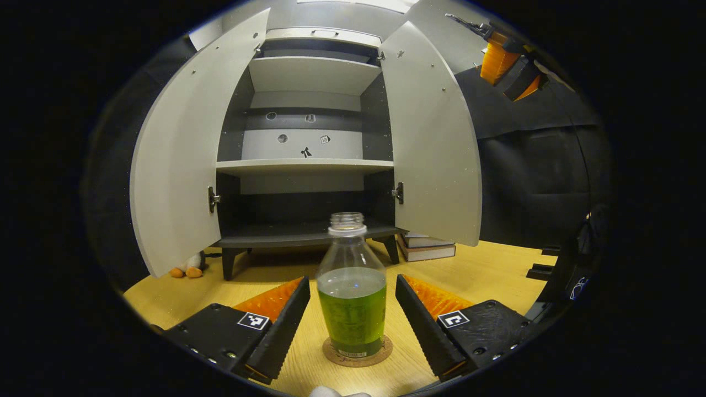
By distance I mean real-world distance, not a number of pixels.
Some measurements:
The point at (449, 110) and the point at (421, 268) sit about 45.1 cm from each other.
For the point at (390, 156) versus the point at (408, 305), the deeper object is the point at (390, 156).
The range offset of the point at (421, 268) beyond the point at (413, 314) is 34.3 cm.
In the real scene, the point at (413, 314) and the point at (408, 305) are separated by 1.3 cm, point to point.
The actual distance between the point at (390, 156) and the point at (485, 155) is close to 90.1 cm.
In this image, the depth of the point at (449, 110) is roughly 25.6 cm.
